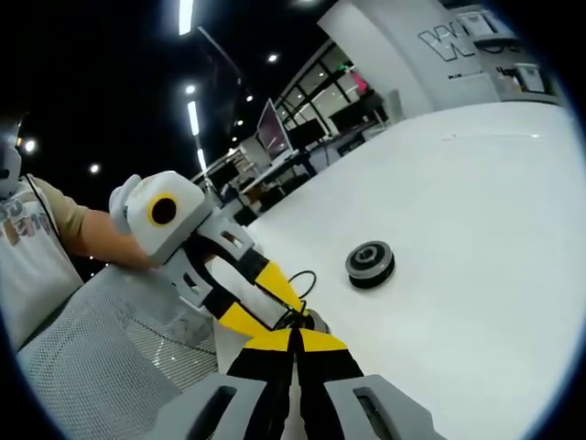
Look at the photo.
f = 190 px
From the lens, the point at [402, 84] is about 1.328 meters away.
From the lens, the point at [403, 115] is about 1.562 meters away.
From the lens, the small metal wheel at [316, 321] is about 0.128 meters away.
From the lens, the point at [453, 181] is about 0.181 meters away.
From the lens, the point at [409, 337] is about 0.091 meters away.
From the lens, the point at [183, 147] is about 3.247 meters away.
